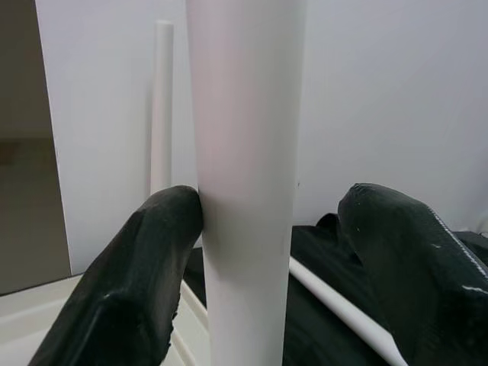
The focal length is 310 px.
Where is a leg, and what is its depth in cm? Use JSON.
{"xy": [244, 153], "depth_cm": 8.8}
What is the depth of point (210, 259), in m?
0.103
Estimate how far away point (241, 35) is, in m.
0.079
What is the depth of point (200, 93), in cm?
8.8
